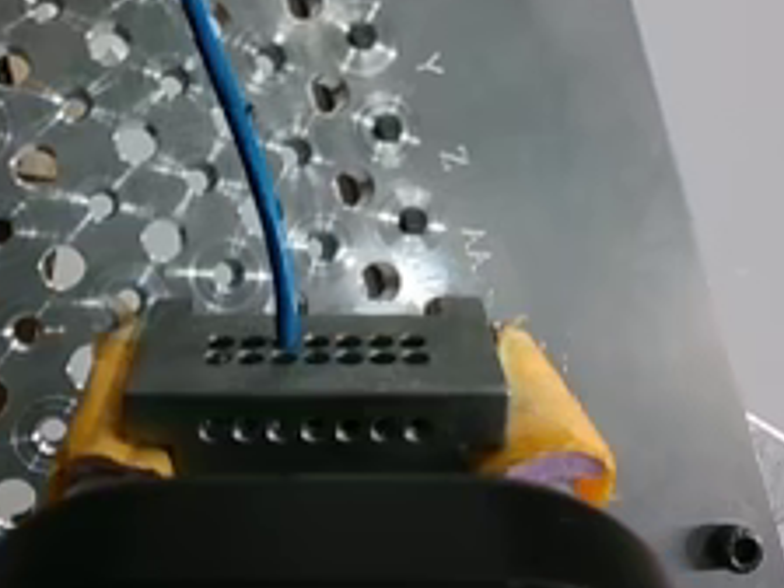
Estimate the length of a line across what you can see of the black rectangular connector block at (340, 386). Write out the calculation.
Real span ≈ 3.9 cm
Edge pixels: (127, 389), (501, 384)
Apparent span = √((501 − 127)² + (389 − 384)²) = 374 px
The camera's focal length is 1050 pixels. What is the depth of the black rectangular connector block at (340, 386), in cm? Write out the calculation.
Distance = focal length × real span ÷ apparent span = 1050 × 3.9 ÷ 374 = 10.9 cm
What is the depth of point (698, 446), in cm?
22.7
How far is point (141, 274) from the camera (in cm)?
20.4
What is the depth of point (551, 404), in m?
0.114
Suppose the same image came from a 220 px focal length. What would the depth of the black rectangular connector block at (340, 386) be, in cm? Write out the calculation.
Distance = focal length × real span ÷ apparent span = 220 × 3.9 ÷ 374 = 2.3 cm
